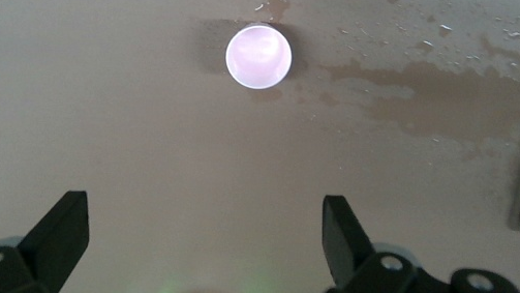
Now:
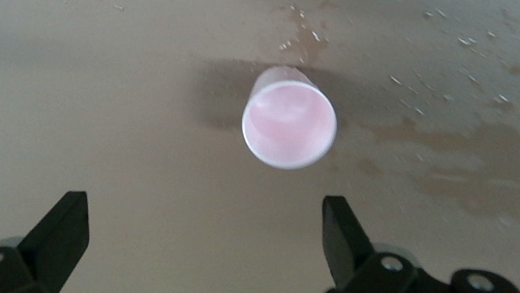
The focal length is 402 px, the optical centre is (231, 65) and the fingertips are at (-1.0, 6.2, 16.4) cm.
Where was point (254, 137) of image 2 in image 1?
[235, 67]
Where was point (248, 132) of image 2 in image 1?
[230, 63]
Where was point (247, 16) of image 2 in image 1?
out of view
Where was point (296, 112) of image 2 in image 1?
[264, 47]
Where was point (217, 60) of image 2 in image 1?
[209, 20]
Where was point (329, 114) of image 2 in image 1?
[287, 48]
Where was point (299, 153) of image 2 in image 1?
[268, 78]
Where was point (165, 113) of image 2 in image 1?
[173, 62]
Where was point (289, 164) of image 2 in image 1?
[262, 87]
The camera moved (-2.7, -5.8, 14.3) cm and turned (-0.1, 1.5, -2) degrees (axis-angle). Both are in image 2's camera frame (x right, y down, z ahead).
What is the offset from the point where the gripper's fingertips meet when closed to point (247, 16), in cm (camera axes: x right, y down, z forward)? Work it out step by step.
In image 1: out of view, so can't triangulate
Depth by eye ~ 39.1 cm
Right of the camera = (x - centre x) * depth / focal length = (247 - 231) * 39.1 / 402 = 1.6 cm
Down from the camera = (y - centre y) * depth / focal length = (16 - 65) * 39.1 / 402 = -4.8 cm
Offset = (right, down, depth) - fingertips = (1.6, -4.8, 39.1) - (-1.0, 6.2, 16.4) = (2.6, -11.0, 22.7) cm
Would the fingertips close on that exact spot? no
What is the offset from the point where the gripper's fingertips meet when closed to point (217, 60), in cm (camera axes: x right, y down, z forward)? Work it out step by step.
In image 1: (209, 20)
Lens distortion: small
Corrected for the turn = (209, 20) rotated by (0.1, -1.5, 2) degrees = (200, 18)
Disparity in y = 18 - 60 = -42 px
Pixels from centre = 18 - 65 = -47 px
Depth = (focal length * move down - pixels from centre * move ahead) / disparity = (402 * (-5.8) - (-47) * 14.3) / (-42) = (-2331.6 - (-672.1)) / (-42) = -1659.5 / (-42) = 39.5 cm
Right of the camera = (x - centre x) * depth / focal length = (217 - 231) * 39.5 / 402 = -1.4 cm
Down from the camera = (y - centre y) * depth / focal length = (60 - 65) * 39.5 / 402 = -0.5 cm
Offset = (right, down, depth) - fingertips = (-1.4, -0.5, 39.5) - (-1.0, 6.2, 16.4) = (-0.4, -6.7, 23.1) cm
Would the fingertips close on that exact spot? no
